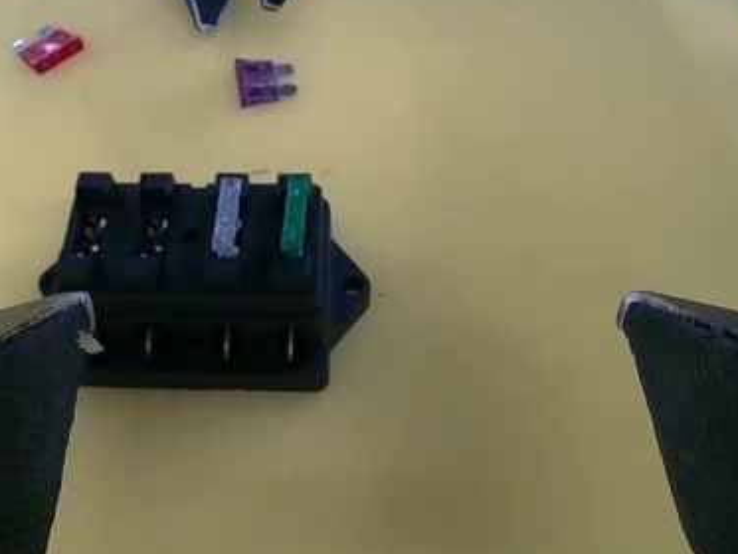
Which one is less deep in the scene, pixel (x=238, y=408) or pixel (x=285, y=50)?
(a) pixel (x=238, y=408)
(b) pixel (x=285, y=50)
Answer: a
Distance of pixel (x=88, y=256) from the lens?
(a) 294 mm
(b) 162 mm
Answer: b
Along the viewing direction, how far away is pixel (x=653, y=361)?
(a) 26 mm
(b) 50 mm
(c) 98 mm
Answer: c
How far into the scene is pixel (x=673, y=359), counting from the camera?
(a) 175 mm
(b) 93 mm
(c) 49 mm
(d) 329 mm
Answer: b
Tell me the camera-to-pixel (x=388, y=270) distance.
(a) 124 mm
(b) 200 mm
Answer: b
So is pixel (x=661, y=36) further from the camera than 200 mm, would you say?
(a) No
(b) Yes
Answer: b
